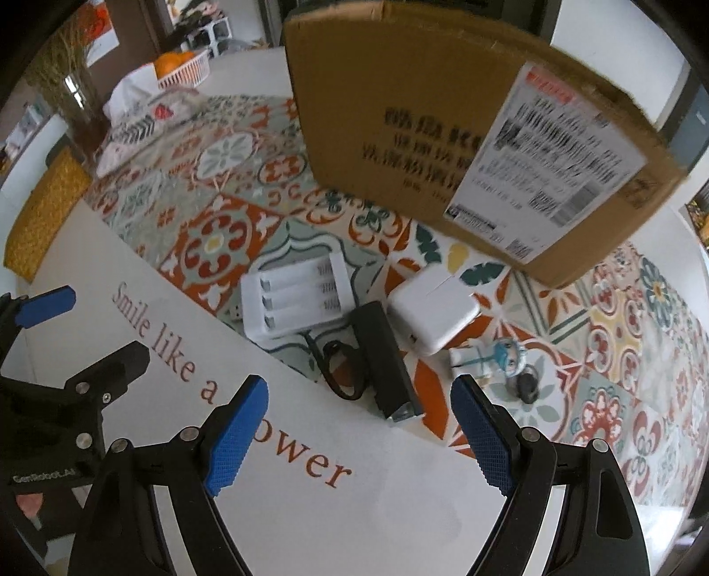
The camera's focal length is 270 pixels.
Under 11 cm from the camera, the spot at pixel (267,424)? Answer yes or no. No
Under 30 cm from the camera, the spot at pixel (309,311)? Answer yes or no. Yes
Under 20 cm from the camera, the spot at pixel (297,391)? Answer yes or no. Yes
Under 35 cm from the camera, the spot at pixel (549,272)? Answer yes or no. Yes
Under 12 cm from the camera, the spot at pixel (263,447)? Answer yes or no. No
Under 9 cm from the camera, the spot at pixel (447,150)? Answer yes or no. No
